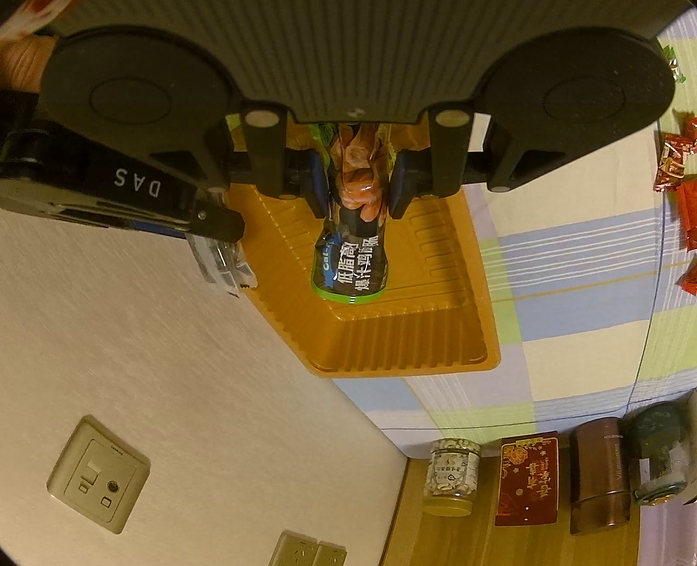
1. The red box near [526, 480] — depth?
41.8 centimetres
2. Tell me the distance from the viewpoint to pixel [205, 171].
8.1 centimetres
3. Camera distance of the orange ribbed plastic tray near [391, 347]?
34.0 centimetres
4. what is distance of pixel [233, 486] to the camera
31.1 centimetres
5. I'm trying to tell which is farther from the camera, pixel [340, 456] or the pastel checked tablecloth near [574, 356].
Pixel [340, 456]
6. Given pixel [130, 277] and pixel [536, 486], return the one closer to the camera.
Pixel [130, 277]
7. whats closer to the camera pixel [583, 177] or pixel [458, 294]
Pixel [583, 177]
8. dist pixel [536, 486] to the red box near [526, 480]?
2.1 centimetres
